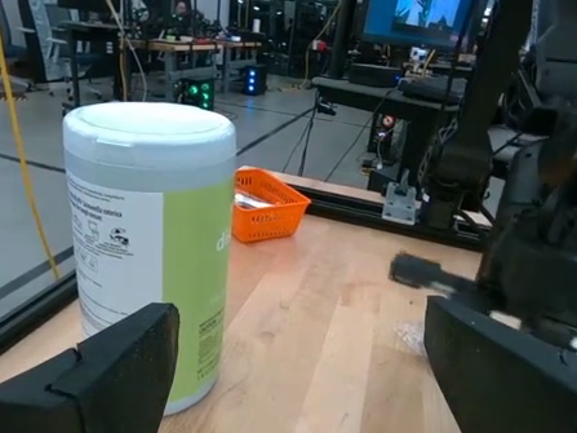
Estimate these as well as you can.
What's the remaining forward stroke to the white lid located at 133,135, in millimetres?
135 mm
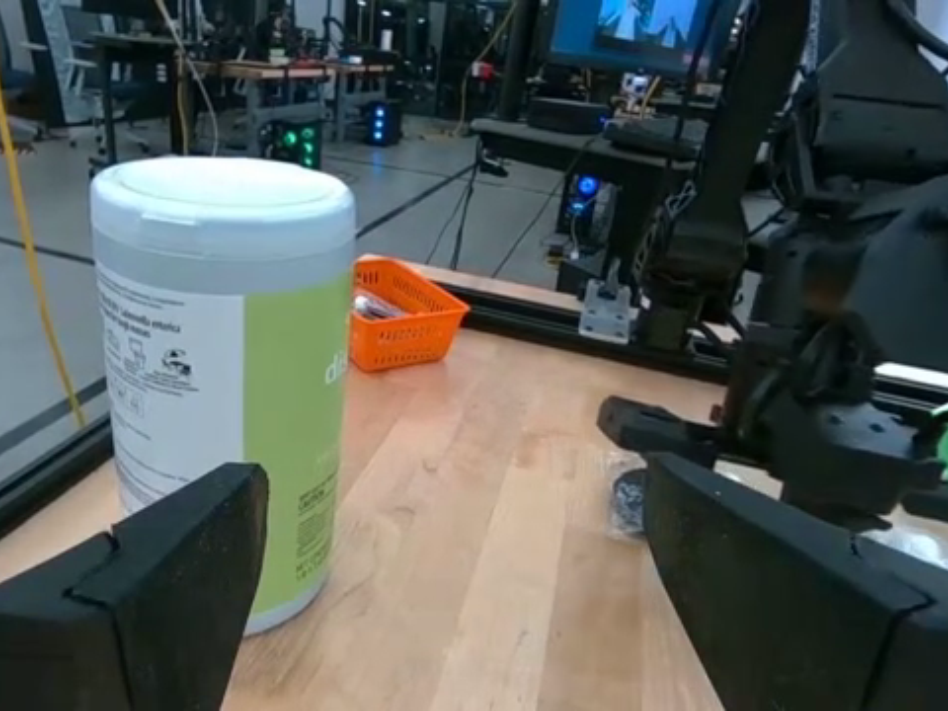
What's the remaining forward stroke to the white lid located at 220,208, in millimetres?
136 mm
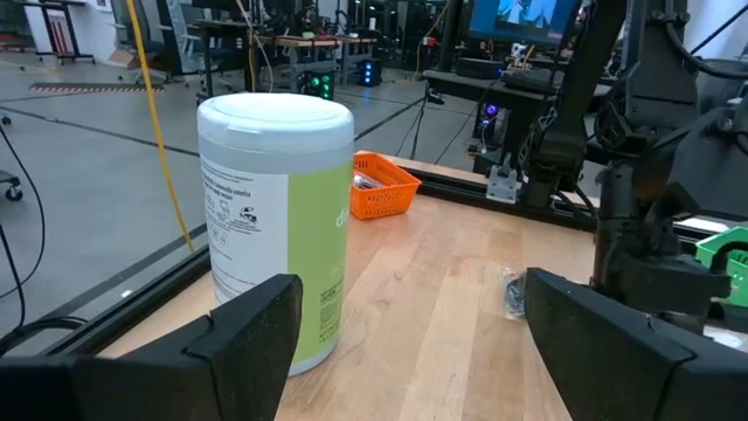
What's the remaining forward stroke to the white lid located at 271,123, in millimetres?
136 mm
